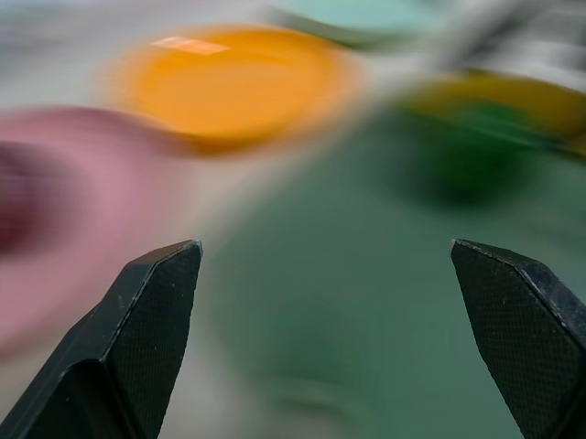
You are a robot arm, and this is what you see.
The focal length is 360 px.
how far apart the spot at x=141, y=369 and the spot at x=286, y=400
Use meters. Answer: The distance is about 0.094 m.
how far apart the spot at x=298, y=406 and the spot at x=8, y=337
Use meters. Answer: The distance is about 0.141 m.
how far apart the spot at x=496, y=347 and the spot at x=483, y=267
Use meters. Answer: The distance is about 0.018 m.
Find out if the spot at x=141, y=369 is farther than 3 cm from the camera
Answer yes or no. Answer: yes
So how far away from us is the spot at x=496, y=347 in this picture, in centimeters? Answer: Roughly 7.9 cm from the viewpoint.
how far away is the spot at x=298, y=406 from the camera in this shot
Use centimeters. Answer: 14.2 cm or so.
